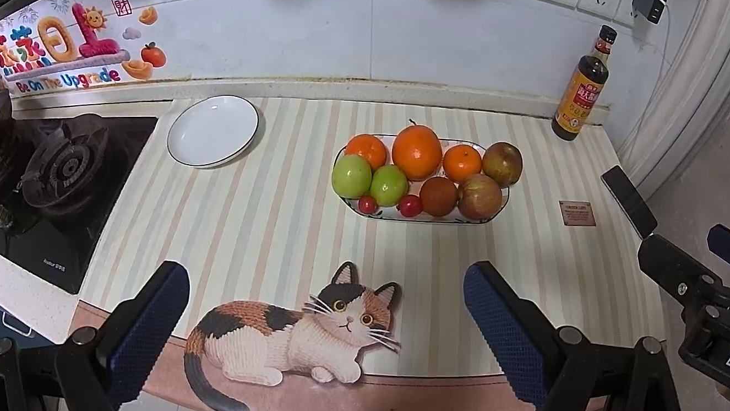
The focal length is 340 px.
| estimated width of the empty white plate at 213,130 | 17.7 cm. |
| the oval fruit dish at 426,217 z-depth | 45.9 cm. |
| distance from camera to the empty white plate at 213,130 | 61.1 cm. |
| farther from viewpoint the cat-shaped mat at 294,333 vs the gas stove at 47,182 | The gas stove. |
